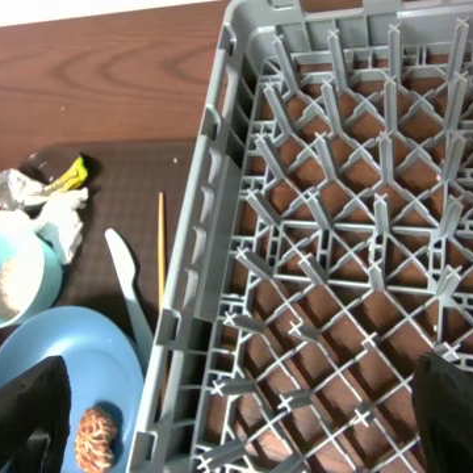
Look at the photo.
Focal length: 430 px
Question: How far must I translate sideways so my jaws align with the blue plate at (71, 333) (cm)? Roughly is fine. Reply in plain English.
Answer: With respect to the gripper tips, the lateral displacement of the blue plate at (71, 333) is 19 cm left.

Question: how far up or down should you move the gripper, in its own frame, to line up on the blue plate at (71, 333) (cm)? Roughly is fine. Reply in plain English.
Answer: The up/down offset of the blue plate at (71, 333) from the tool axis, in gripper coordinates, is 22 cm down.

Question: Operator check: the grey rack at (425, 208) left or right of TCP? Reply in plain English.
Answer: Relative to my fingers, the grey rack at (425, 208) is on my right.

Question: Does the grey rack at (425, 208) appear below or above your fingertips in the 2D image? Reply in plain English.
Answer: In the 2D image, the grey rack at (425, 208) is above the fingertips.

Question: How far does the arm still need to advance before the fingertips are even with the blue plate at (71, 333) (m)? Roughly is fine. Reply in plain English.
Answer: Along the gripper's pointing direction, the blue plate at (71, 333) lies ahead of the fingertips by 0.30 m.

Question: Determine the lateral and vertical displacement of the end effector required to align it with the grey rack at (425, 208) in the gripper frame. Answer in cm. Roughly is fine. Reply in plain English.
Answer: The in-plane displacement from the gripper axis to the grey rack at (425, 208) amounts to 16 cm right and 7 cm down.

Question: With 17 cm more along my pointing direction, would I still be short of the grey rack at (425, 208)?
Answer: Yes.

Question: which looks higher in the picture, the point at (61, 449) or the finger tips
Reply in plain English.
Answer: The finger tips are higher in the picture.

